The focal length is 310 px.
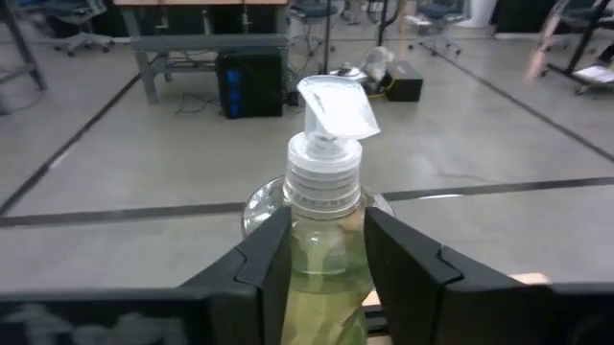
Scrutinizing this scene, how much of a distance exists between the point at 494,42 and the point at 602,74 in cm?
183.8

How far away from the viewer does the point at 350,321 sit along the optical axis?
0.13m

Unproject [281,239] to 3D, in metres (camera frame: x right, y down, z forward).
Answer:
(-0.006, 0.018, 0.079)

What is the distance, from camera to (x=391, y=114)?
2.58 meters

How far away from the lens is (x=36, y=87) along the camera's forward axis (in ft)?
9.58

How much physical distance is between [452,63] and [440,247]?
4245 mm

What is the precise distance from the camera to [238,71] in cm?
227.0

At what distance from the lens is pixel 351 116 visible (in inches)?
3.70

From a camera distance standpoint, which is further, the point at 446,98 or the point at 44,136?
the point at 446,98

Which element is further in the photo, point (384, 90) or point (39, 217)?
point (384, 90)

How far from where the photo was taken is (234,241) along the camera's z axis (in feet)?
4.79

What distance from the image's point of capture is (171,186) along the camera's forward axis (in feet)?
5.89

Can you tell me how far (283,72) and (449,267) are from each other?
2.45 m

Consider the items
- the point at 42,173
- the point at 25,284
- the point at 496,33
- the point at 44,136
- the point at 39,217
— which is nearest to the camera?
the point at 25,284

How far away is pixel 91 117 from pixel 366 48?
10.263ft

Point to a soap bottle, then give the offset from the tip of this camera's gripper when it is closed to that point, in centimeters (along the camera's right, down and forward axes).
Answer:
(324, 239), offset (-0.4, 0.5, -0.3)

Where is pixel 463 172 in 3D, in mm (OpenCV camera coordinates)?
(985, 19, 1931)

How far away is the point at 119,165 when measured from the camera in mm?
1959
